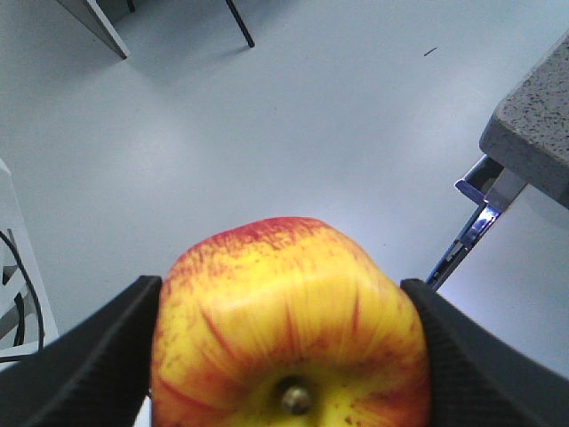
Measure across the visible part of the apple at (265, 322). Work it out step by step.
Real size ~ 5.7 cm
Opposite edges: (156, 322), (420, 322)
Size in pixels = 420 - 156 = 264 px
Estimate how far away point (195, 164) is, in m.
1.30
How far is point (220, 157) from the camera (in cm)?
129.7
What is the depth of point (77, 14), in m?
1.52
